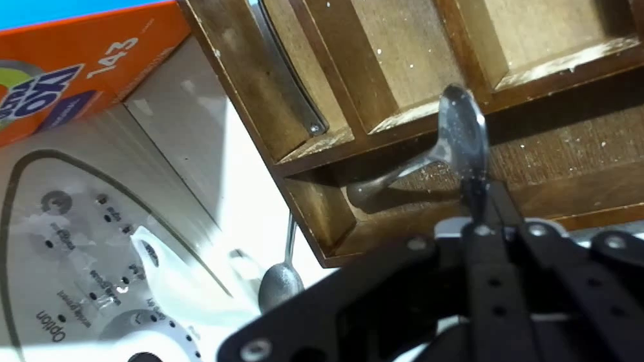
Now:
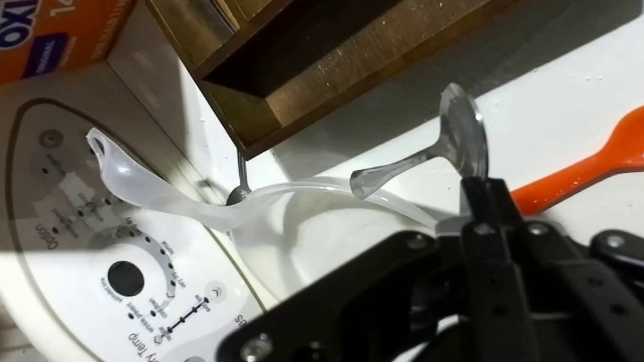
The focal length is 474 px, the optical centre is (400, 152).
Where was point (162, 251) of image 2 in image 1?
[188, 337]
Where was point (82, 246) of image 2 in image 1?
[94, 336]
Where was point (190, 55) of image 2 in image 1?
[270, 146]
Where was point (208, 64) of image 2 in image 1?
[297, 165]
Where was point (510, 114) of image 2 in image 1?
out of view
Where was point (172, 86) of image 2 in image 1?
[212, 148]
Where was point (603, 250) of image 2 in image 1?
on the gripper
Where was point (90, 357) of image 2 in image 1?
out of view
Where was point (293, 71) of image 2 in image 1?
[386, 168]
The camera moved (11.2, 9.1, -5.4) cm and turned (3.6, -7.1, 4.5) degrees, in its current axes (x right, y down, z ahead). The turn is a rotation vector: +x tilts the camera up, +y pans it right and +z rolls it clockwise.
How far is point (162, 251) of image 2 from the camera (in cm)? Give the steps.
Same point in image 1: (188, 337)
Lens distortion: small
Without the rotation = (188, 337) rotated by (-3.6, 7.1, -4.5) degrees = (266, 377)
Disparity in y = 377 - 251 = 126 px
Pixels from centre = 377 - 152 = 225 px
Depth = (focal length × move down - pixels from centre × move ahead) / disparity = (474 × 9.1 - 225 × (-5.4)) / 126 = (4313.4 - (-1215)) / 126 = 5528.4 / 126 = 43.9 cm
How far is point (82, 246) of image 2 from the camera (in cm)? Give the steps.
Same point in image 1: (94, 336)
Lens distortion: small
Without the rotation = (94, 336) rotated by (-3.6, 7.1, -4.5) degrees = (180, 378)
Disparity in y = 378 - 246 = 132 px
Pixels from centre = 378 - 152 = 226 px
Depth = (focal length × move down - pixels from centre × move ahead) / disparity = (474 × 9.1 - 226 × (-5.4)) / 132 = (4313.4 - (-1220.4)) / 132 = 5533.8 / 132 = 41.9 cm
